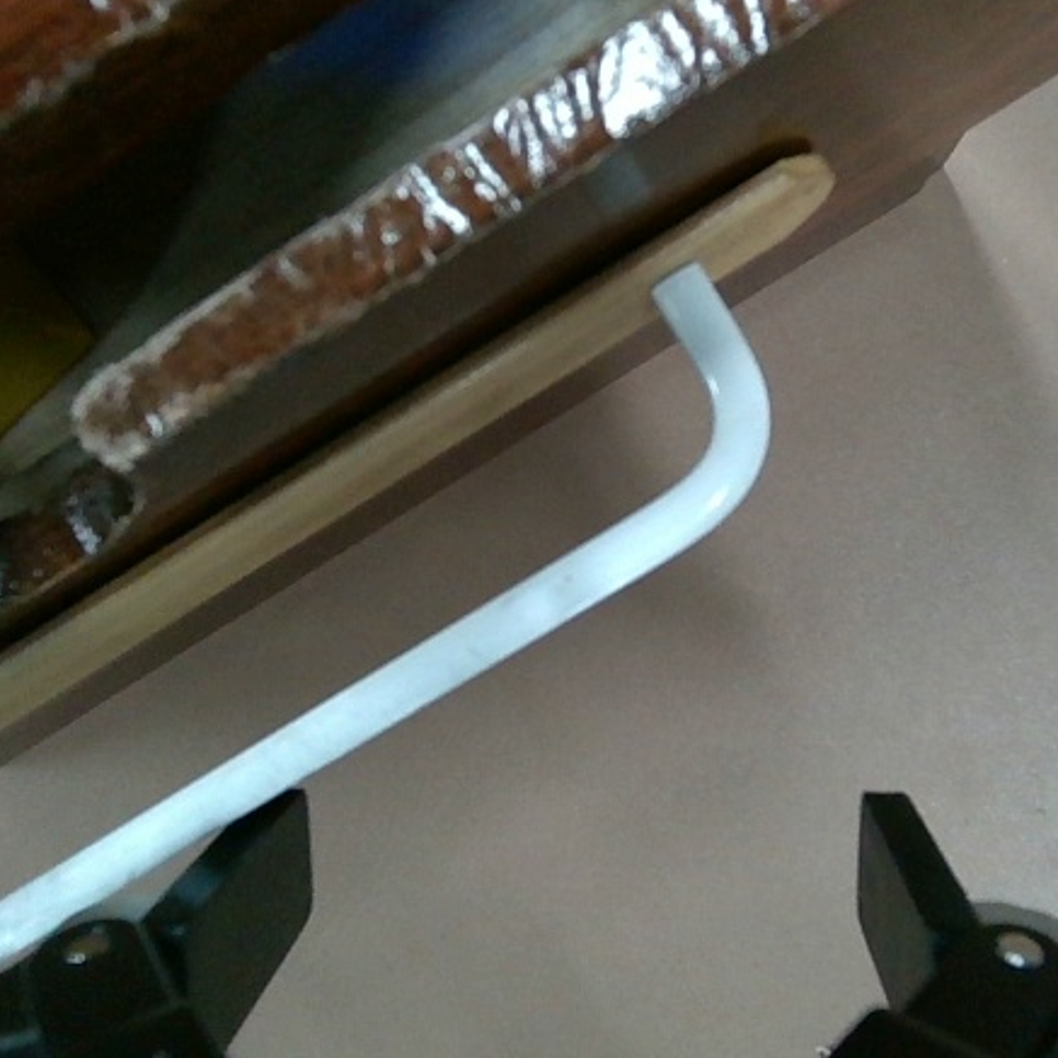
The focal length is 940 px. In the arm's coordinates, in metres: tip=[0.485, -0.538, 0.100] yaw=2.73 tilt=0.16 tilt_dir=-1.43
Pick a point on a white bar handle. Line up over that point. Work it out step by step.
White bar handle: at (659, 531)
Going straight down, the gripper lands at: (641, 719)
Offset right in the picture ~ 0.018 m
Offset up in the picture ~ 0.054 m
Picture right, in the arm's axes = (cos(yaw), sin(yaw)) = (cos(2.73), sin(2.73)) = (-0.916, 0.400)
Picture up, in the arm's axes = (-sin(yaw), cos(yaw)) = (-0.400, -0.916)
Move = offset right * picture right + offset up * picture up = 0.018 * (-0.916, 0.400) + 0.054 * (-0.400, -0.916) = (-0.038, -0.042) m
Goal = tip + move = (0.485, -0.538) + (-0.038, -0.042) = (0.447, -0.580) m
Distance to move = sqrt((-0.038)**2 + (-0.042)**2) = 0.057 m
Lined up before moving (within 0.02 m)? 0.057 >= 0.02, so no
